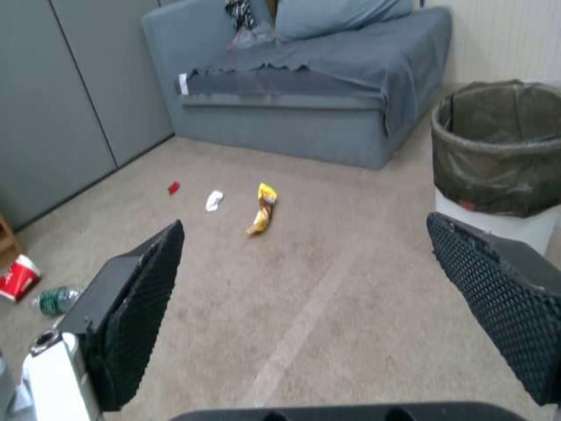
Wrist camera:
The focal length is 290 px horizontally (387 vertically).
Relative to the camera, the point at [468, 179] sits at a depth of 53.8cm.
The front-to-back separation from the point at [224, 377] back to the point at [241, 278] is 21.0cm.
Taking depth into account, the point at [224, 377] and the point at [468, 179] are 55.4cm apart.
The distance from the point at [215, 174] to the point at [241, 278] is 64.6cm.
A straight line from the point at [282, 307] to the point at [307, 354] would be 12.1cm long.
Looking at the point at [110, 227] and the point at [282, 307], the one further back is the point at [110, 227].
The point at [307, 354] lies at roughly 57.9cm from the camera.
